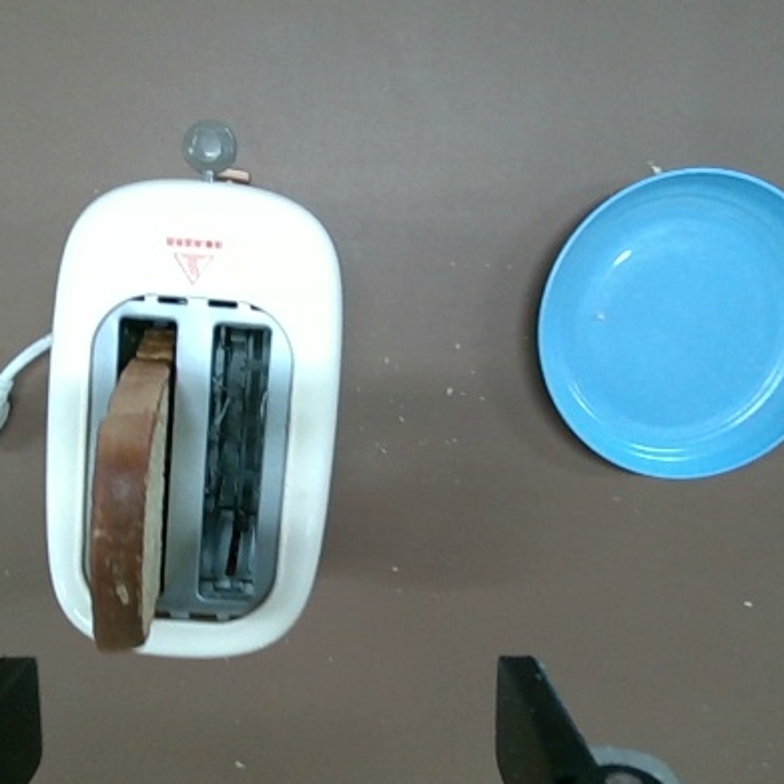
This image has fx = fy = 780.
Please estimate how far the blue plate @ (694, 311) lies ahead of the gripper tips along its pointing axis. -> 35.1 cm along the approach axis.
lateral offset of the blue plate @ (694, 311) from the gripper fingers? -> Maybe 25.6 cm right.
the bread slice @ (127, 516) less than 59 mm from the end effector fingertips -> no
